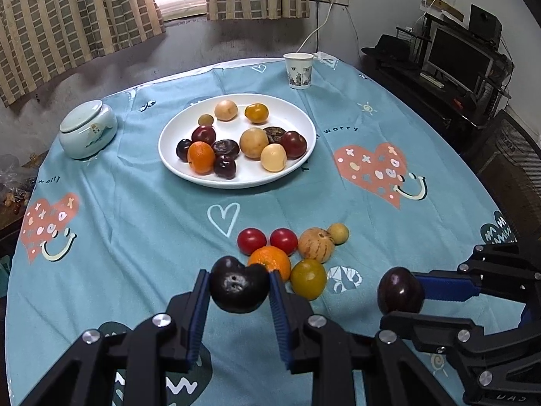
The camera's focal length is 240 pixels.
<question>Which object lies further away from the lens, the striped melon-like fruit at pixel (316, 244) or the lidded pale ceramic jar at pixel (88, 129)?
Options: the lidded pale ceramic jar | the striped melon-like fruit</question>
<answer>the lidded pale ceramic jar</answer>
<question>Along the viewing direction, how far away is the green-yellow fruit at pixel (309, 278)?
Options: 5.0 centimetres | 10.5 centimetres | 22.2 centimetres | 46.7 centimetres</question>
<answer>22.2 centimetres</answer>
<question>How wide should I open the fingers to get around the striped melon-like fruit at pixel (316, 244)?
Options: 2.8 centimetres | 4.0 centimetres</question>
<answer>4.0 centimetres</answer>
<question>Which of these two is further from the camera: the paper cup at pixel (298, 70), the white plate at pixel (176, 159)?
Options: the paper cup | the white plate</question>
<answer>the paper cup</answer>
